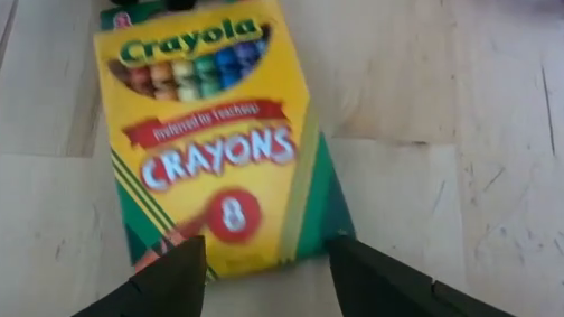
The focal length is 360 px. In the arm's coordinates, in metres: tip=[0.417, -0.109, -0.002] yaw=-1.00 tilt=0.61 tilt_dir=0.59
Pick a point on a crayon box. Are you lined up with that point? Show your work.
Crayon box: at (225, 175)
Where the gripper would land if it went straight down: (270, 247)
Gap right in the picture ≈ -0.013 m
Gap up in the picture ≈ 0.022 m
Picture right, in the arm's axes = (cos(yaw), sin(yaw)) = (cos(-1.00), sin(-1.00)) = (0.540, -0.841)
Picture up, in the arm's axes = (-sin(yaw), cos(yaw)) = (0.841, 0.540)
Move = gap right * picture right + gap up * picture up = -0.013 * (0.540, -0.841) + 0.022 * (0.841, 0.540) = (0.011, 0.023) m
Goal = tip + move = (0.417, -0.109) + (0.011, 0.023) = (0.428, -0.086) m
Distance to move = sqrt(0.011^2 + 0.023^2) = 0.025 m
Lined up (within 0.02 m)? 0.025 >= 0.02, so no
